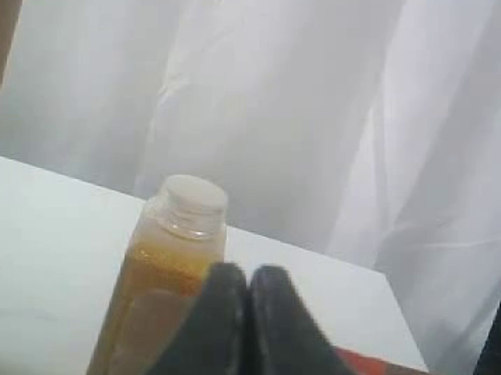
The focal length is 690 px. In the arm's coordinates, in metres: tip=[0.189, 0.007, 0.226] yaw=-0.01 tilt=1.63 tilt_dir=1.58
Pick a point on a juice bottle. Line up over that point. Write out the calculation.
Juice bottle: at (165, 253)
Going straight down, the gripper lands: below the picture
Offset right in the picture ≈ -0.006 m
Offset up in the picture ≈ 0.226 m
Picture right, in the arm's axes = (cos(yaw), sin(yaw)) = (cos(-0.01), sin(-0.01)) = (1.000, -0.010)
Picture up, in the arm's axes = (-sin(yaw), cos(yaw)) = (0.010, 1.000)
Move = offset right × picture right + offset up × picture up = -0.006 × (1.000, -0.010) + 0.226 × (0.010, 1.000) = (-0.004, 0.226) m
Goal = tip + move = (0.189, 0.007) + (-0.004, 0.226) = (0.185, 0.233) m
Distance to move = √((-0.004)² + 0.226²) = 0.226 m
Already lined up (within 0.02 m)? 0.226 ≥ 0.02, so no
